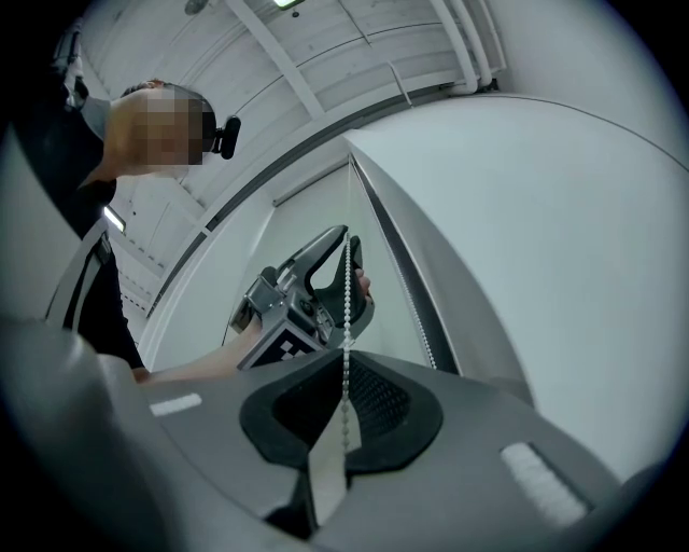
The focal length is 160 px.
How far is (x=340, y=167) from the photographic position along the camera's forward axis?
3.439ft

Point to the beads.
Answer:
(346, 369)

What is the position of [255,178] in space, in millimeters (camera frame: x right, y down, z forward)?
(-821, -839, 1168)

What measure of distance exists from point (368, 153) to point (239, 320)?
398 mm

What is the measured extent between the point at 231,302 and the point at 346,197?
2.348 feet

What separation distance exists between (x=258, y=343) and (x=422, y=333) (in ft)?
0.873

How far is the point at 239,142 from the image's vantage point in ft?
3.348

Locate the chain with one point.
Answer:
(347, 322)

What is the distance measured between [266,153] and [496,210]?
1503 mm

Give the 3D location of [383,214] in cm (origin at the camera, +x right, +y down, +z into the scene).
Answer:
(11.1, -20.6, 52.0)

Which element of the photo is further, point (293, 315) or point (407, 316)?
point (407, 316)

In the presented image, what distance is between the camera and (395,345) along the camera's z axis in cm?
28.7

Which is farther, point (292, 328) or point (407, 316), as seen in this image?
point (407, 316)

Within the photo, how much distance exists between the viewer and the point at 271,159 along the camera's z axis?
1.051 metres

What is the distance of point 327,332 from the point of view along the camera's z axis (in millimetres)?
158

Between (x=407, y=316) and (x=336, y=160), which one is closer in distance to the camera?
(x=407, y=316)

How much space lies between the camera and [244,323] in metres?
0.190

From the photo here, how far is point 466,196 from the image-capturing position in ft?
0.377

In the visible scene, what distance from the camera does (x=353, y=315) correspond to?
169mm
